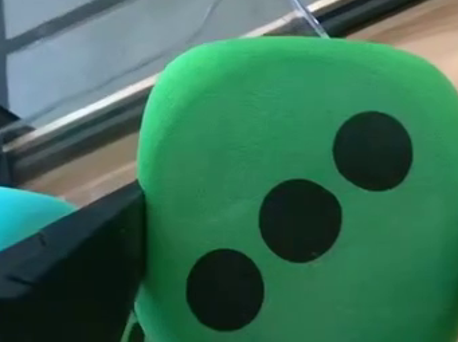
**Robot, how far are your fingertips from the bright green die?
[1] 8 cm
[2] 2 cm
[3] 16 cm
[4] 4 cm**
2

